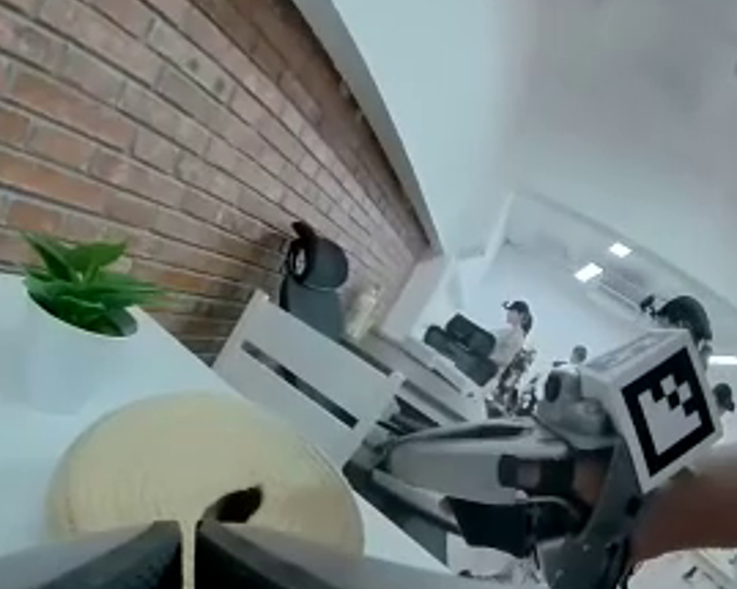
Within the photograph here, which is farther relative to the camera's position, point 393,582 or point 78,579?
point 393,582

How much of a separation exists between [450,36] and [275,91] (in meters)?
0.784

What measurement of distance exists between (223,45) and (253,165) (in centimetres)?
30.5

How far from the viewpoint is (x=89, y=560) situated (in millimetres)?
67

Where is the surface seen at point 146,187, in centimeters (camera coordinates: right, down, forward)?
(-39.6, -21.0, 68.5)

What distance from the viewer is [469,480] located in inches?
9.67

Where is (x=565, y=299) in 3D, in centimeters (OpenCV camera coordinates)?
(212.6, 4.5, 472.7)

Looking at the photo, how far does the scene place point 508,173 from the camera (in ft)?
10.044

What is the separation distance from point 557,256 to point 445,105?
367.5 centimetres

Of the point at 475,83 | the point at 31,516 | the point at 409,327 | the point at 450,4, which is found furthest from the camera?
the point at 409,327

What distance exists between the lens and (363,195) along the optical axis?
1637 mm

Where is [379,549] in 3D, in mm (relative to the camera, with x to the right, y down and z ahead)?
(30, 274, 430)

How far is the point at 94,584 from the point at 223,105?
88.0 cm

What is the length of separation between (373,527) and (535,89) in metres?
3.381

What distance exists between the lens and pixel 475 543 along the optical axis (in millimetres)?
277

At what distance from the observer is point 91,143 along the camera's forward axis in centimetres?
53.9

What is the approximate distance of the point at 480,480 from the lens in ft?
0.802

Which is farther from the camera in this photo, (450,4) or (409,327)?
(409,327)

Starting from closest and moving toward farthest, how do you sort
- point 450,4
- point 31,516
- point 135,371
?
point 31,516 → point 135,371 → point 450,4

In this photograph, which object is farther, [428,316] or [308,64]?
[428,316]

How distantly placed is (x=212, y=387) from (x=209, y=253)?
0.491 m

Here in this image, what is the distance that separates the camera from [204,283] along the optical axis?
0.983m

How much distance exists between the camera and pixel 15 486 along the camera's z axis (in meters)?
0.195
